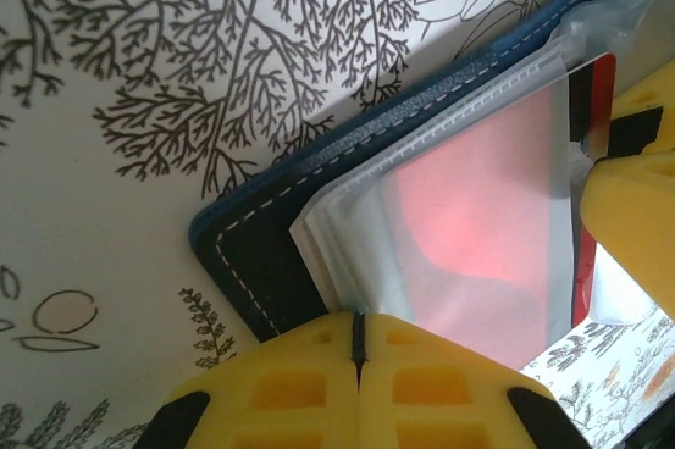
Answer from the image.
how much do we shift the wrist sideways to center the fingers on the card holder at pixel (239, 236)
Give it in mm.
left: 18 mm

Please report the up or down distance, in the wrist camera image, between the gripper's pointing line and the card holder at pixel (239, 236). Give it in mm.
up: 31 mm

